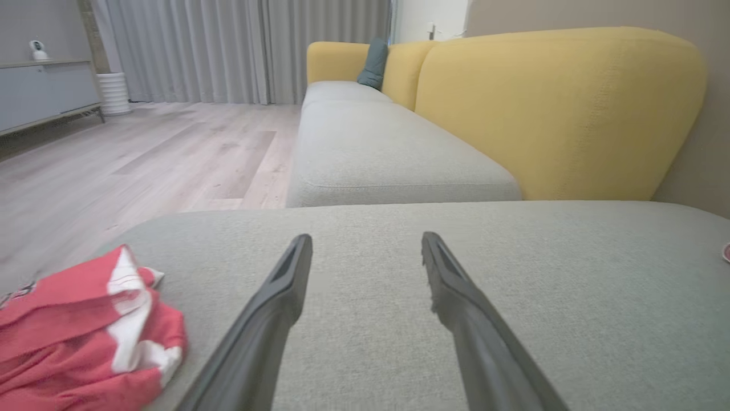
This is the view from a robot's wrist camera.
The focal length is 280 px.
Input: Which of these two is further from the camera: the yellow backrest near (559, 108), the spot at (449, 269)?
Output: the yellow backrest near (559, 108)
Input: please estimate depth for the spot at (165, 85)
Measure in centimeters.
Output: approximately 319.7 cm
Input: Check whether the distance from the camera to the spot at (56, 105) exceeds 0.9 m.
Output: yes
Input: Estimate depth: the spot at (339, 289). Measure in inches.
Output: approximately 10.6 in
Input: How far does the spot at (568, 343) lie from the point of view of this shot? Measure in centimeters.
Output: approximately 22.4 cm
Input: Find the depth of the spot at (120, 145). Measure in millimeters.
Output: approximately 1805 mm
